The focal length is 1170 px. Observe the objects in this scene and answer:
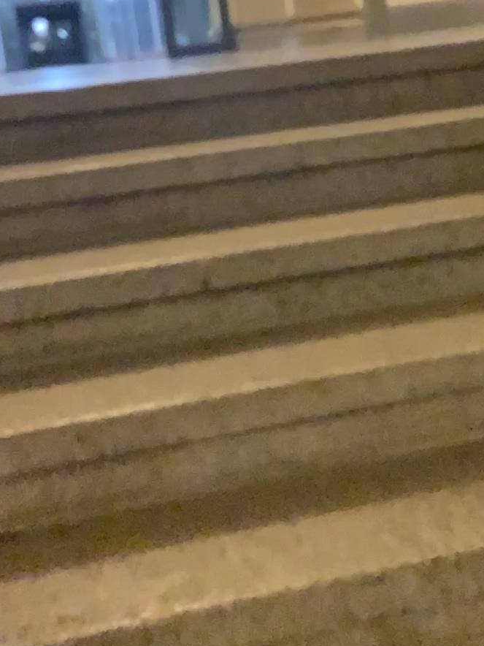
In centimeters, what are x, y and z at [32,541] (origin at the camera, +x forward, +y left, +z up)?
(173, 30, -31)

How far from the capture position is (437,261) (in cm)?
216

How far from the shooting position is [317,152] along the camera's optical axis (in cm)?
248

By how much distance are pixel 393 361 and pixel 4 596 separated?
665mm

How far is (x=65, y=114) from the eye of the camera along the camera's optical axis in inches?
104

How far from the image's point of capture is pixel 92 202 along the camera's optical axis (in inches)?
94.0

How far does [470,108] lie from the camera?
256 cm

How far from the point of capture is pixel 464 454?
1.82 metres

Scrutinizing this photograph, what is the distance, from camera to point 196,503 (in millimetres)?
1775

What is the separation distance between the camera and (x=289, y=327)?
2081mm

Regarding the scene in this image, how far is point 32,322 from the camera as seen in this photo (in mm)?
2071

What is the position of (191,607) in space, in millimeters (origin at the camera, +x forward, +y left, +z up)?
(1493, 61, -350)

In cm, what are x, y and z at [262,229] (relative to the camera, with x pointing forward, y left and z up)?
(223, -4, 18)
